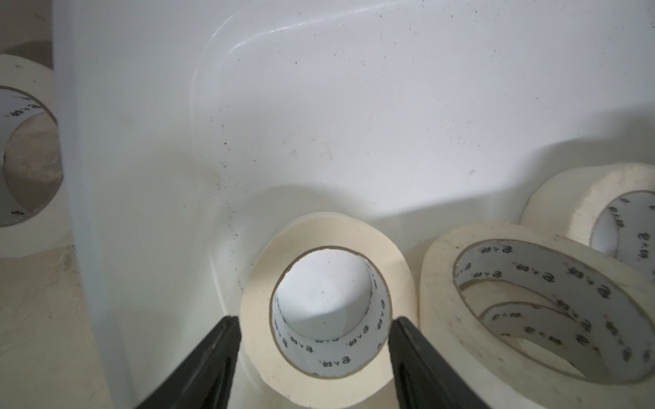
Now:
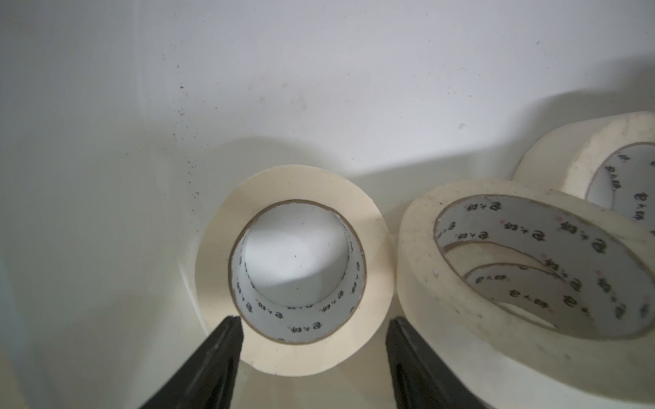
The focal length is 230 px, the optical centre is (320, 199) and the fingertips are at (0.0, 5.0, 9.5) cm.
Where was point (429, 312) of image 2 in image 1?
[453, 353]
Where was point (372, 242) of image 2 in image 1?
[396, 283]
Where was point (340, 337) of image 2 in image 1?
[368, 372]
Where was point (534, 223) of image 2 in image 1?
[543, 265]
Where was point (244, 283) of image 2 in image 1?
[278, 319]
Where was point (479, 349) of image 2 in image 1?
[501, 390]
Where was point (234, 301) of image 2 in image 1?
[274, 338]
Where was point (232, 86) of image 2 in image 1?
[268, 141]
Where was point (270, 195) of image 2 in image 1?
[306, 242]
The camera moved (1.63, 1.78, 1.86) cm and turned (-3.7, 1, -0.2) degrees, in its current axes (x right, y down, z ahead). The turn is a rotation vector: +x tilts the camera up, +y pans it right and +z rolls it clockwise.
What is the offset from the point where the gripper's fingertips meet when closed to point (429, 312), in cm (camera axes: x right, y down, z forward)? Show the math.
Same point in image 1: (453, 353)
Lens distortion: small, but non-square pixels can throw off triangulation
Depth by eye: about 9.8 cm
Right of the camera: about 4.7 cm
Down from the camera: about 4.6 cm
Offset = (right, down, depth) - fingertips = (4.7, 4.6, 9.8) - (0.0, 5.0, 9.5) = (4.7, -0.4, 0.3) cm
Between the fingers? maybe
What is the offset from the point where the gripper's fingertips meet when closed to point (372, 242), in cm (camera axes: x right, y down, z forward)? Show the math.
Same point in image 1: (396, 283)
Lens distortion: small, but non-square pixels can throw off triangulation
Depth by eye: about 13.1 cm
Right of the camera: about 2.9 cm
Down from the camera: about 2.3 cm
Offset = (right, down, depth) - fingertips = (2.9, 2.3, 13.1) - (0.0, 5.0, 9.5) = (2.9, -2.7, 3.6) cm
Between the fingers? no
